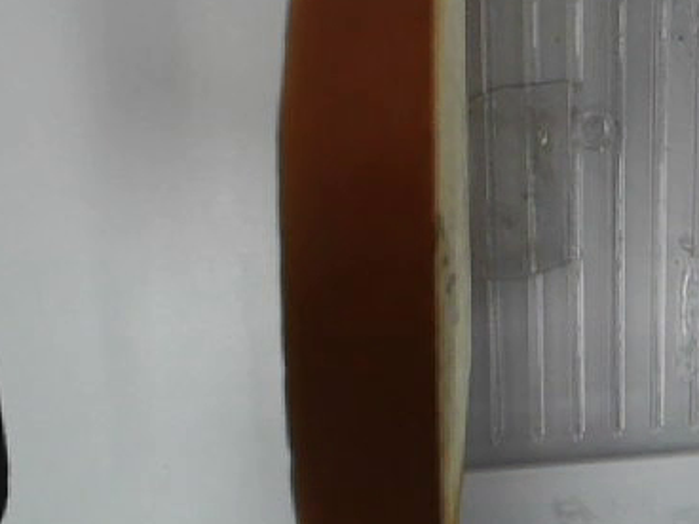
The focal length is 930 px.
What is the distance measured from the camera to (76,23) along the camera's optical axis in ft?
0.75

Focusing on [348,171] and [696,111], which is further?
[696,111]

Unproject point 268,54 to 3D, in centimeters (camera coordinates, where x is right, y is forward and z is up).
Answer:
(-2.0, 23.2, 5.2)

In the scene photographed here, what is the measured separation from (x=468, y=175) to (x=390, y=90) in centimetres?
13.9

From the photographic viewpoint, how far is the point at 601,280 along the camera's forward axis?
0.25 meters

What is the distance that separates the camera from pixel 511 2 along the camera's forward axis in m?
0.23

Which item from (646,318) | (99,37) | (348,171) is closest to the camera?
(348,171)

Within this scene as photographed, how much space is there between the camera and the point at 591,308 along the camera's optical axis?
0.831 feet

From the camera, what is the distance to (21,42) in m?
0.23

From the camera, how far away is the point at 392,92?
0.344ft

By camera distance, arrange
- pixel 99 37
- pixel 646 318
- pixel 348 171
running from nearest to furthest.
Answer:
pixel 348 171
pixel 99 37
pixel 646 318

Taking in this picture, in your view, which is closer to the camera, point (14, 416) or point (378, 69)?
point (378, 69)

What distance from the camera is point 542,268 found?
0.820 feet

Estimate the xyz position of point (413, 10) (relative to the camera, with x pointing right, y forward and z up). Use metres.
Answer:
(0.007, 0.107, 0.029)

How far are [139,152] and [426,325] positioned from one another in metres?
0.15

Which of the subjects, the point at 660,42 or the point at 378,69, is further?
the point at 660,42

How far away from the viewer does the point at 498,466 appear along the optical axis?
0.27 m

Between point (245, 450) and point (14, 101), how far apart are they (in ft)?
0.36

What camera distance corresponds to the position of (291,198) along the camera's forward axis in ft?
0.35

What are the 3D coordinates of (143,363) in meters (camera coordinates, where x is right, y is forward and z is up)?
(-0.054, 0.253, -0.026)

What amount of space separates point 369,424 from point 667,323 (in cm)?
16.7

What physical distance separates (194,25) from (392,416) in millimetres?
148
